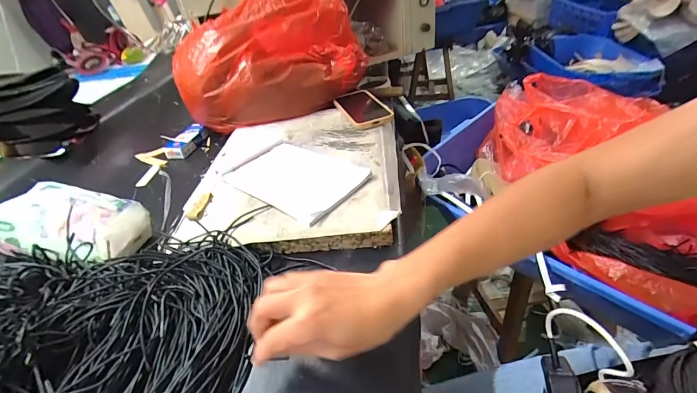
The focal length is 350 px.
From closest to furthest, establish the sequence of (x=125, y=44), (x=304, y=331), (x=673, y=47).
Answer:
(x=304, y=331), (x=125, y=44), (x=673, y=47)

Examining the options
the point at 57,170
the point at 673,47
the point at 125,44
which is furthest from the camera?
the point at 673,47

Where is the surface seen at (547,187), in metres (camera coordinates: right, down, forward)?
(0.176, -0.008, 0.312)

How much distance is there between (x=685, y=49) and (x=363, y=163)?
205.2 centimetres

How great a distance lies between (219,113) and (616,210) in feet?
2.19

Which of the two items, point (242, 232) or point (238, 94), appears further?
point (238, 94)

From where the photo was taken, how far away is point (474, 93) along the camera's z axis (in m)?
2.29

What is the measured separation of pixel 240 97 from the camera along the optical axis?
681 mm

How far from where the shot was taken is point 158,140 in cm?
79.4

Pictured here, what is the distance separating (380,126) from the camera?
0.63 meters

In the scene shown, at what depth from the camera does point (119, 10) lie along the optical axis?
127.1cm

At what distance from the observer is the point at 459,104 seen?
200.0cm

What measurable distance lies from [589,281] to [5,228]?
29.66 inches

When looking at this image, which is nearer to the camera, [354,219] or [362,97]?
[354,219]

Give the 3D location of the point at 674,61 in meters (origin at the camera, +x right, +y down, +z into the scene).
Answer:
(1.572, -0.648, 1.698)

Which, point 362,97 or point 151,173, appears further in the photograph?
point 362,97

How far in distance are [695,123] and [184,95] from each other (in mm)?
751

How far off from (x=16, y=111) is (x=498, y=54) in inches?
105.30

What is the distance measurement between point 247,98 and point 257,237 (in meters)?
0.36

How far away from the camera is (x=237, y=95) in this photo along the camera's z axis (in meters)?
0.68

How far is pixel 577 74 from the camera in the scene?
70.73 inches

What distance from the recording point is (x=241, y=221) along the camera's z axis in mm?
466

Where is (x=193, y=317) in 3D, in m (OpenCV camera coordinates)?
(-0.152, 0.118, 0.347)
